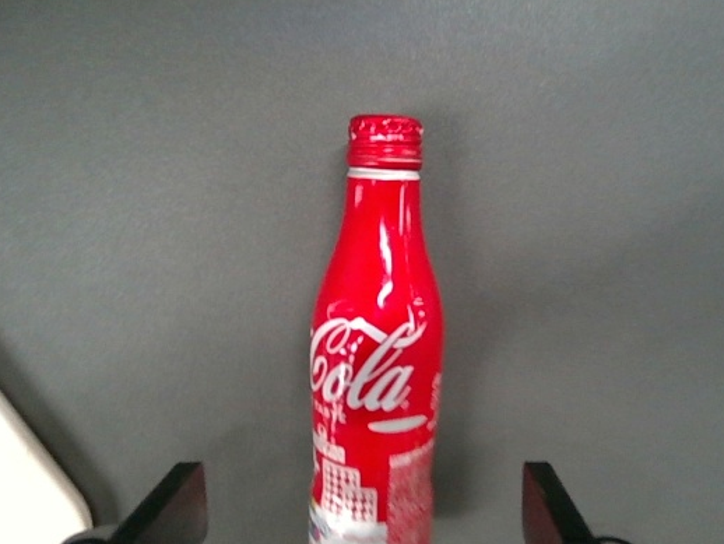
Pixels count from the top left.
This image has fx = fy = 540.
Question: Figure out whether the point at (352,157) or the point at (577,313) is nearer the camera.
Answer: the point at (352,157)

Question: Tell me how far into the scene the point at (702,4) sits, measured from the camera.
Answer: 208 millimeters

Question: Please determine how far apart the point at (37,67) and the point at (352,157) are.
Answer: 137 millimeters

Question: How far off is the point at (654,344) from whoever took this picture?
Answer: 233 millimeters

Question: From this vantage point, how far off is the point at (584,60)?
Answer: 214 millimeters

Question: So how far away from us is the point at (37,67) in this picture?
Answer: 225 millimeters

